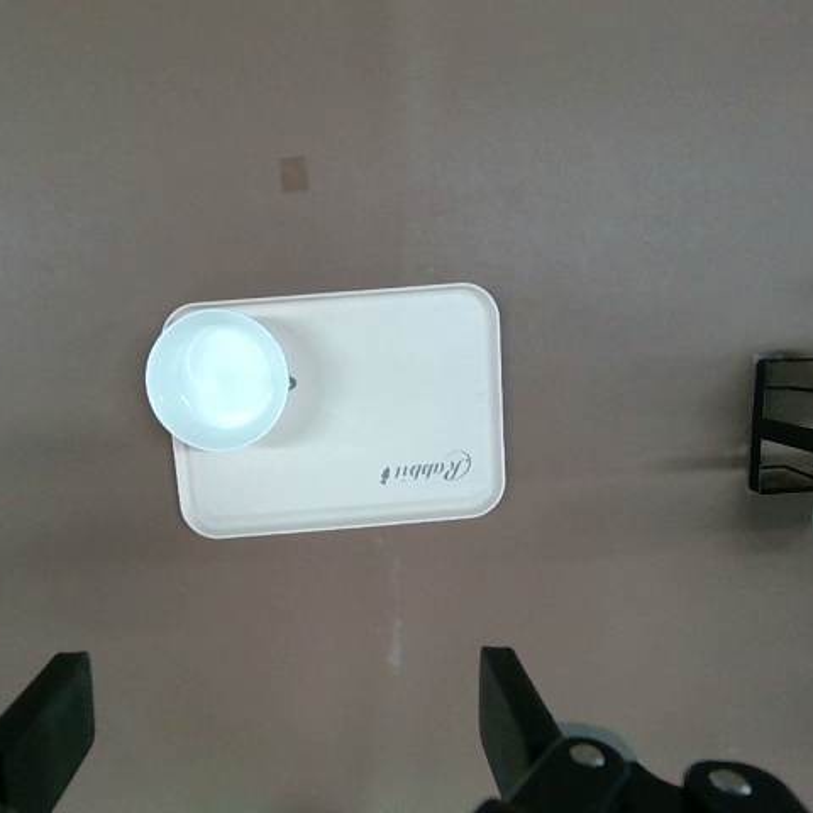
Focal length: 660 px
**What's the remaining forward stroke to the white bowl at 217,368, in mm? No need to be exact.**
426

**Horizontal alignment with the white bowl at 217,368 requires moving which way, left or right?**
left

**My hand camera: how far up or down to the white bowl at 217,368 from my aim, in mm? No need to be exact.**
up 65

